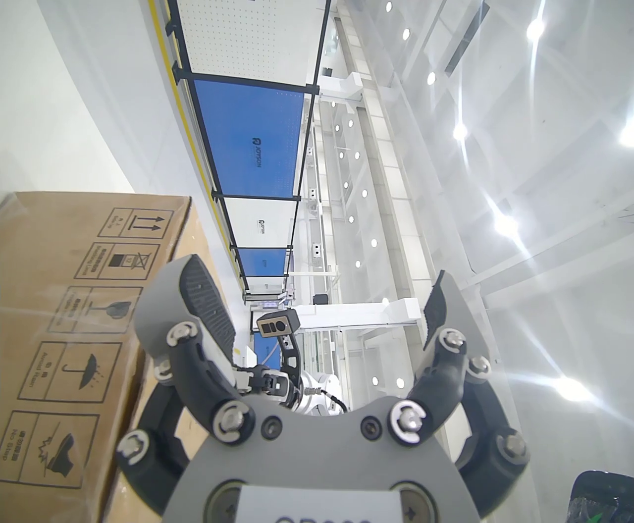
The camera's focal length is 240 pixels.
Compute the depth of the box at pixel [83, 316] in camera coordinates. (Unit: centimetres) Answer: Roughly 13.8 centimetres from the viewpoint.
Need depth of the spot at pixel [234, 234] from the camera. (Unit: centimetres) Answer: Somewhere near 391.2 centimetres.
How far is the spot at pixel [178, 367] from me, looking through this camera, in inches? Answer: Looks like 2.6 inches.
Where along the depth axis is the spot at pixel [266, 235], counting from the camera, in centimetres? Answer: About 400.7 centimetres from the camera.
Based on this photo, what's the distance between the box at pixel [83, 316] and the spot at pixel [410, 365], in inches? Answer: Estimated: 358.5 inches.
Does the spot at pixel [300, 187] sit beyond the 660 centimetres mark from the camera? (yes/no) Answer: No
